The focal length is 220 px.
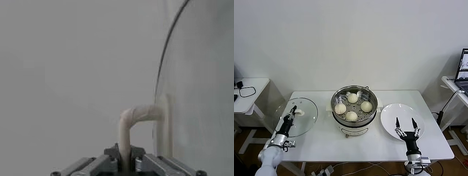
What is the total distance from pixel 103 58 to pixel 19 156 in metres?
0.33

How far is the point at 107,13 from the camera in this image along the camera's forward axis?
58.6 centimetres

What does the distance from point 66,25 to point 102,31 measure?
9.4cm

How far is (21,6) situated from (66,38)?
14.5 cm

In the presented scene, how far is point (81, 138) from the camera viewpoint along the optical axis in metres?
0.55

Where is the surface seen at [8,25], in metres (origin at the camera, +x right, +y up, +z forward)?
(-0.282, 0.161, 0.572)

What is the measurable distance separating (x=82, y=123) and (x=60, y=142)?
0.07 metres

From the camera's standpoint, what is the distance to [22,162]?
537 millimetres

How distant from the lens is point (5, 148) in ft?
1.77

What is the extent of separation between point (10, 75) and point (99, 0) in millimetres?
300

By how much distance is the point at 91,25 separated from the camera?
582mm

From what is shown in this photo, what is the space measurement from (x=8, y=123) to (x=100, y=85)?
0.25m

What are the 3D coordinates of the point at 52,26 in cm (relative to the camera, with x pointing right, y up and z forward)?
(-16.8, 15.9, 57.7)

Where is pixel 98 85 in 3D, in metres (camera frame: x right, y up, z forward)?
(-0.049, 0.007, 0.568)

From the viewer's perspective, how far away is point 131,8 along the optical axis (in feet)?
1.93

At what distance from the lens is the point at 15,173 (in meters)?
0.53

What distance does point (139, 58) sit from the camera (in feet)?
1.90
